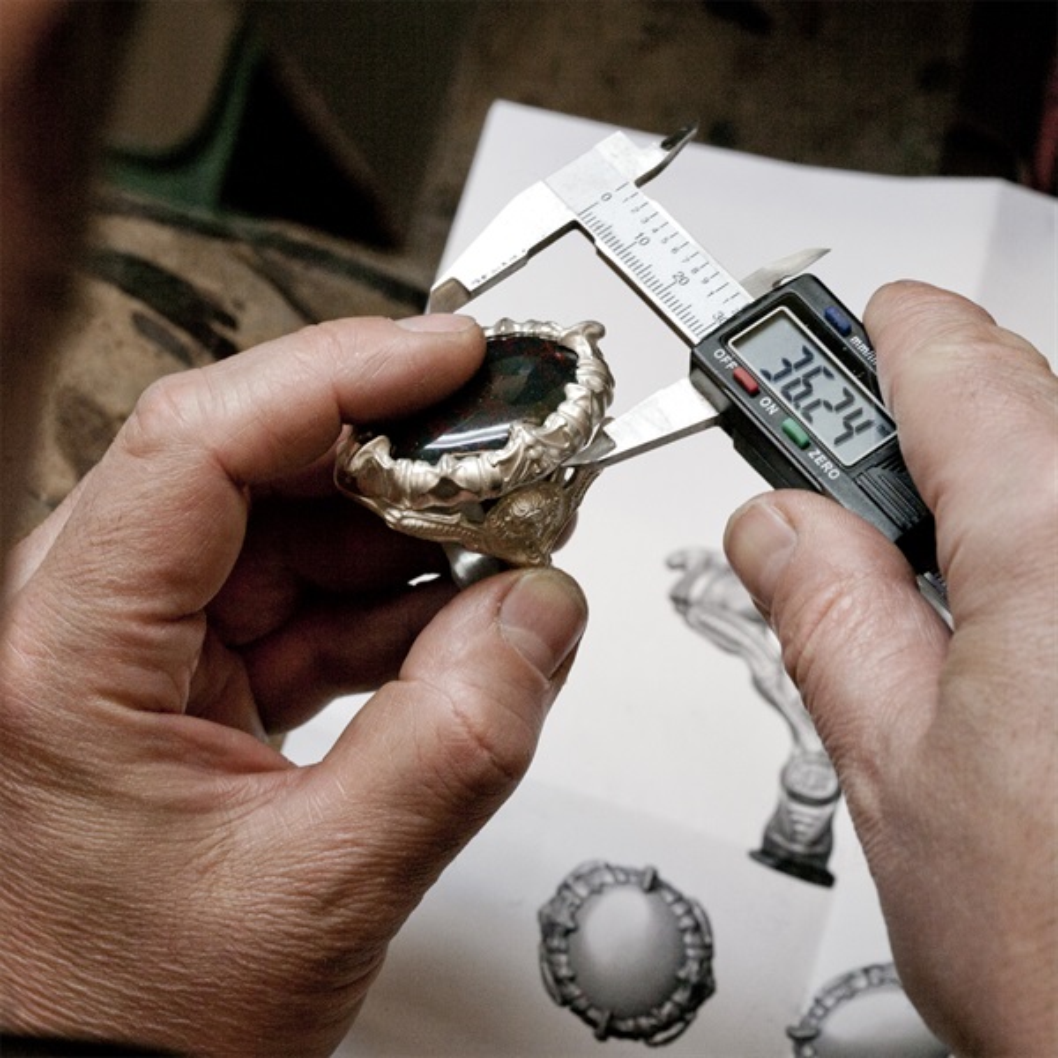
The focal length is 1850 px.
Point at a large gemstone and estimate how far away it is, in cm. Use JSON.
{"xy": [491, 401], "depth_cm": 31.8}
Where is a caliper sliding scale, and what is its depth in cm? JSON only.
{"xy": [732, 341], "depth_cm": 32.5}
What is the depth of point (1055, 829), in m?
0.260
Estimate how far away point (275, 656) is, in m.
0.381
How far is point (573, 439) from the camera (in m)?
0.310
